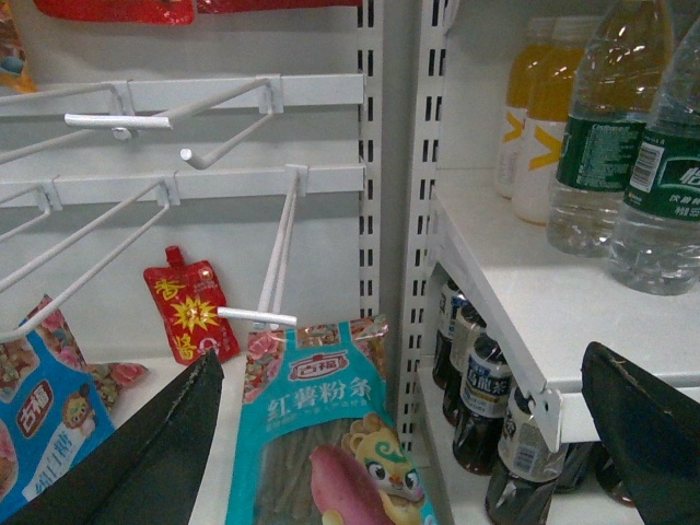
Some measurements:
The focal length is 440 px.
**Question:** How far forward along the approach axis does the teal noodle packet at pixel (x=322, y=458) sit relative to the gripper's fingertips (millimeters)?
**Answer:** 200

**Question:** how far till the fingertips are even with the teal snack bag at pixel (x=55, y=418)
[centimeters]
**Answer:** 17.1

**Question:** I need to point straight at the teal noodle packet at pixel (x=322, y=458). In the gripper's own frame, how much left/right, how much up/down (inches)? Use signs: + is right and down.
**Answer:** (-1.8, 12.0)

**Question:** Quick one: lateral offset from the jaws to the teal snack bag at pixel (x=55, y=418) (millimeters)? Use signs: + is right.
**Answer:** -258

